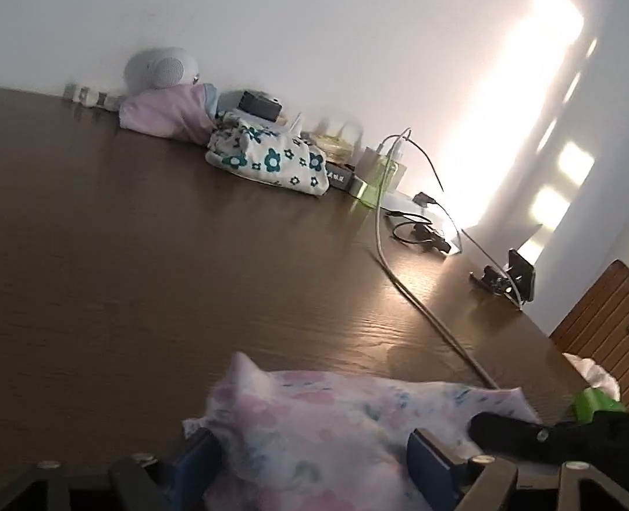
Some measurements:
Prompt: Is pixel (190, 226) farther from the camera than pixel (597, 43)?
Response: No

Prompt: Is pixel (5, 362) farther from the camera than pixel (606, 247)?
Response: No

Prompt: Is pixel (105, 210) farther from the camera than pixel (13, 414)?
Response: Yes

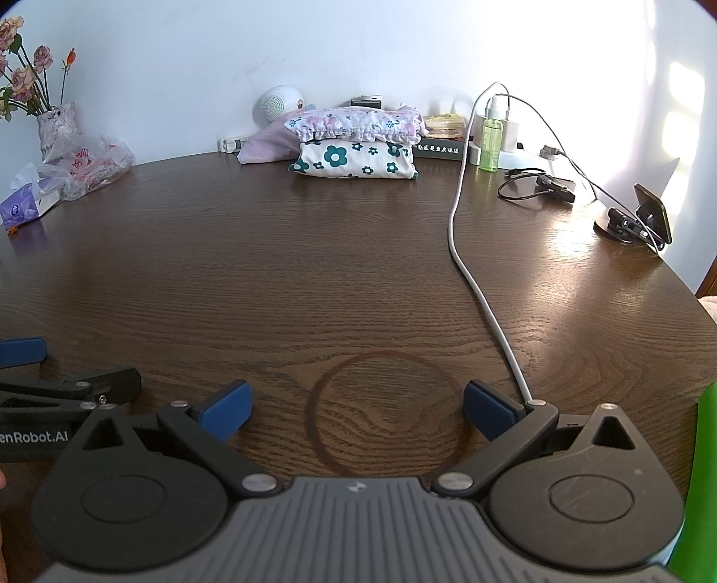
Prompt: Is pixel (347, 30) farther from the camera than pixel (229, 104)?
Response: No

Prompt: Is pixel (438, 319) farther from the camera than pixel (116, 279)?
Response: No

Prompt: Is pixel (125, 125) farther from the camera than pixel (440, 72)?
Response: Yes

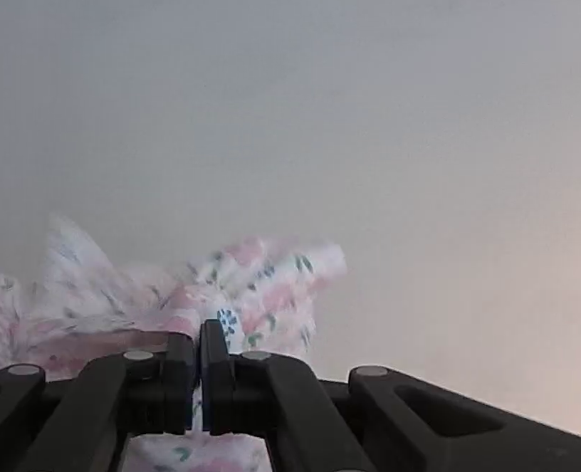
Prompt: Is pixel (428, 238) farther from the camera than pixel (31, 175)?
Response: No

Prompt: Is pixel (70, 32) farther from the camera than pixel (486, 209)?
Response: Yes

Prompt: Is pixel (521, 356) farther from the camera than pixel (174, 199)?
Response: No

